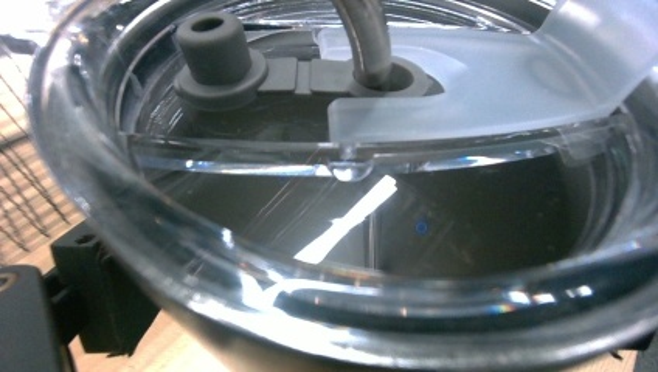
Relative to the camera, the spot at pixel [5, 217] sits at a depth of 0.233 metres.
